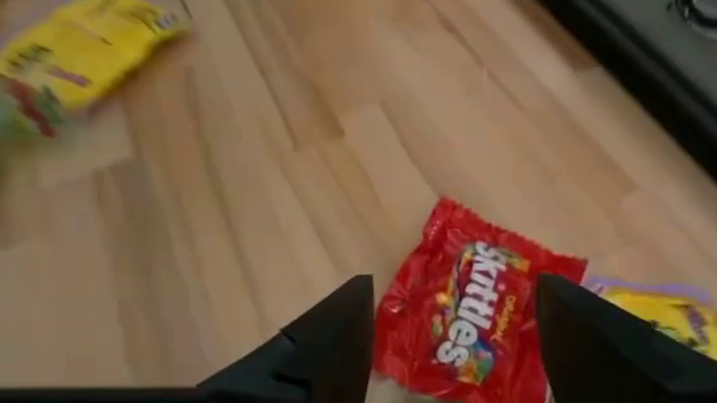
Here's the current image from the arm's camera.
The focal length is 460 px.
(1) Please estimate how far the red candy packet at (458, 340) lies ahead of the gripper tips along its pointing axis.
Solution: roughly 2 inches
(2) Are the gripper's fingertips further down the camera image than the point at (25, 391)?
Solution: no
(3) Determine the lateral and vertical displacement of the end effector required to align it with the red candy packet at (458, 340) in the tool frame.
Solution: right 0 inches / down 2 inches
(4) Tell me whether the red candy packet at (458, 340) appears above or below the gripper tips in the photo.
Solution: below
